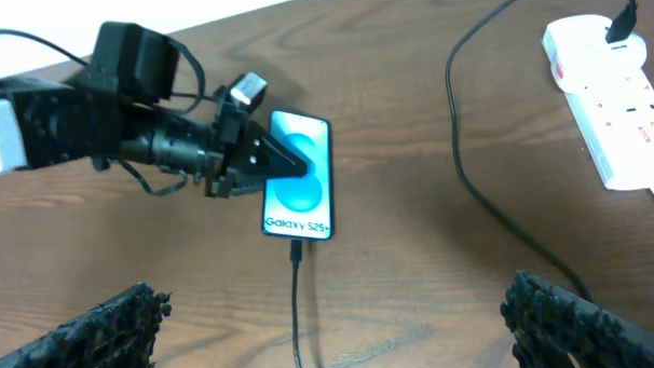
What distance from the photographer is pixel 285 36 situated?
1.822 feet

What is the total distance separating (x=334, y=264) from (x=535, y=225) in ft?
0.652

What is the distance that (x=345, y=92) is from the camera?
1.541ft

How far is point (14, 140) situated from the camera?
0.751 ft

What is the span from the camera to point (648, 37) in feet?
1.272

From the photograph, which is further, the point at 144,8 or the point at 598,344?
the point at 144,8

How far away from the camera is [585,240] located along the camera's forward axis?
1.031ft

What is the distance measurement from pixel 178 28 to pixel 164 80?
38.2 cm

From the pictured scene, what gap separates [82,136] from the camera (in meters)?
0.271

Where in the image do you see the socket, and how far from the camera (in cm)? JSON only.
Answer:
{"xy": [607, 91], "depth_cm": 34.4}

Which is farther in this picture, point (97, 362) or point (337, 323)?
point (337, 323)

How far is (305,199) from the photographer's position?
37.9 cm

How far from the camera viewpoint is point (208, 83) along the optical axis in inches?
21.80

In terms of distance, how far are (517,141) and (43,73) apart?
87.9 centimetres

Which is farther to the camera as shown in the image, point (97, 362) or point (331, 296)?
point (331, 296)

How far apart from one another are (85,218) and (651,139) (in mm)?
667

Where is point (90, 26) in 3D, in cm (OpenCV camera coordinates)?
(-44.1, -29.3, 64.0)

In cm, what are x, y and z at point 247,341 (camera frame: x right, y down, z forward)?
(-8.1, 16.0, 35.3)
